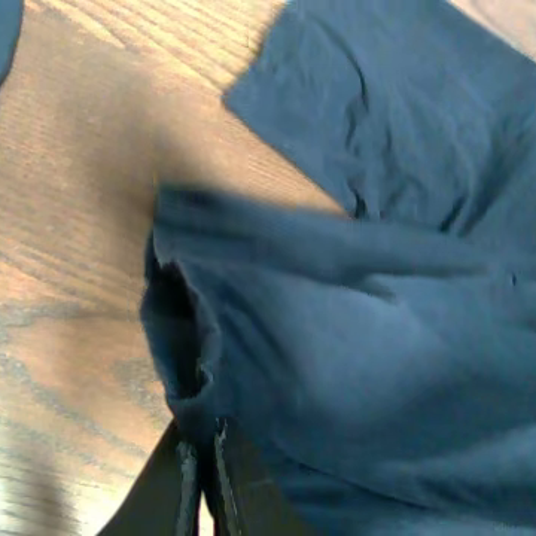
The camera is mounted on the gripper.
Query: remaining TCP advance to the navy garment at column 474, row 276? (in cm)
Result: About 23.6 cm
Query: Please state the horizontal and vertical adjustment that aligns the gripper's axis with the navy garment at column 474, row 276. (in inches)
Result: Right by 7.6 in, then down by 3.3 in
